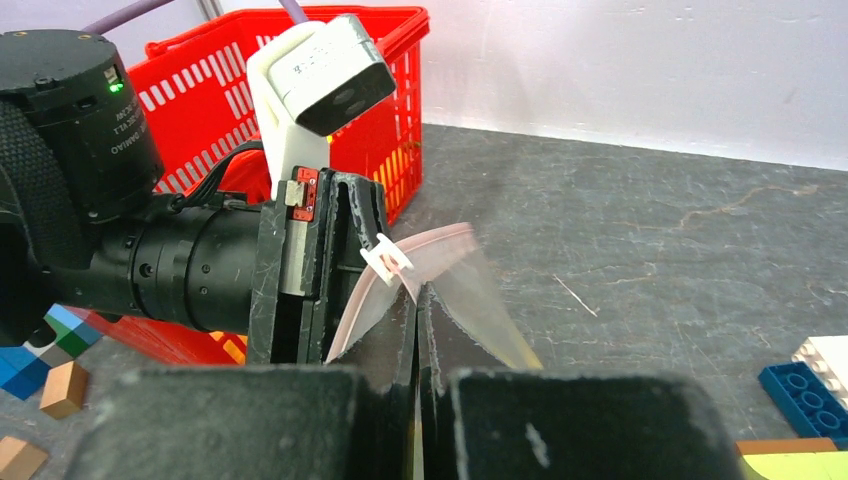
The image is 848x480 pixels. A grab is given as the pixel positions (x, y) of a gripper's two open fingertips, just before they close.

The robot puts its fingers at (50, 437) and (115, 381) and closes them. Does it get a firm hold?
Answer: No

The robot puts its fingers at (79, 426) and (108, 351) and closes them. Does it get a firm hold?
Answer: No

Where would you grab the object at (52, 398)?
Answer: [[36, 422], [99, 369]]

